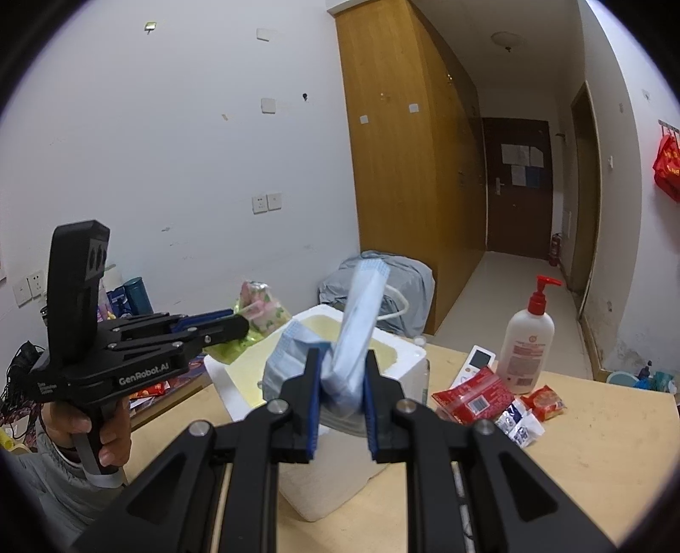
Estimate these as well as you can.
**Question:** How far apart are the lotion pump bottle near (525, 344) and the remote near (474, 365) in real space, point to point (meters)?
**Answer:** approx 0.112 m

**Question:** What is the distance between the camera and the remote near (474, 365) (meters)?
**Answer:** Its depth is about 0.393 m.

**Question:** Let me know the depth of the foam box near (408, 361). Answer in meters.
**Answer:** Somewhere near 0.227 m.

**Question:** From this vantage point, how far off is the pack near (261, 312) (meters)?
**Answer:** 0.199 m from the camera.

